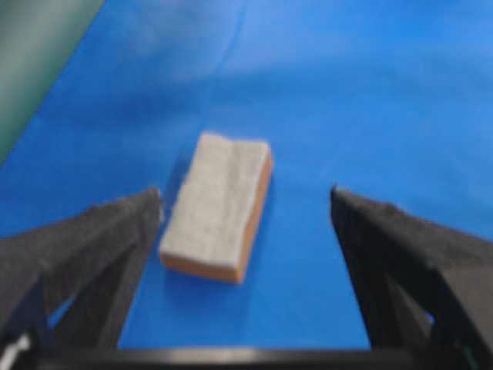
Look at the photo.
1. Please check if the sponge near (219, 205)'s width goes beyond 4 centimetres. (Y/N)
Y.
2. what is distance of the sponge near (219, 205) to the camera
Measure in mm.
315 millimetres.
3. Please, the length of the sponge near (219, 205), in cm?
9.6 centimetres.
